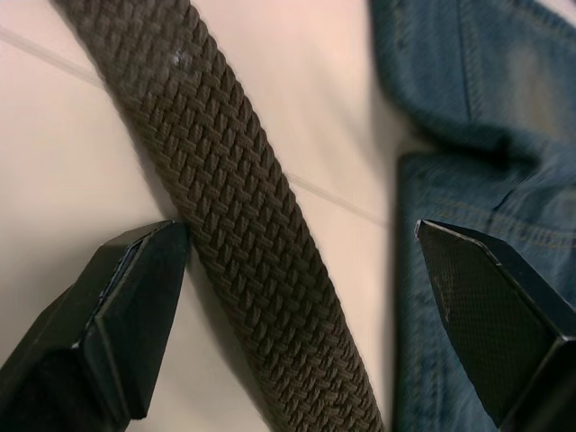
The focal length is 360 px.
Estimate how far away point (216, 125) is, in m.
0.095
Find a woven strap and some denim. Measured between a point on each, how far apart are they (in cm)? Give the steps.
Woven strap: at (175, 87), depth ≈ 9.2 cm
Denim: at (481, 72), depth ≈ 16.1 cm
Gap across the image ≈ 12.3 cm
Depth gap = 16.1 − 9.2 = 6.9 cm
Distance = √(gap across the image² + depth gap²) = √(12.3² + 6.9²) = 14.1 cm
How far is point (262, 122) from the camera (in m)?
0.112
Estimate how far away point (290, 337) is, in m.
0.102
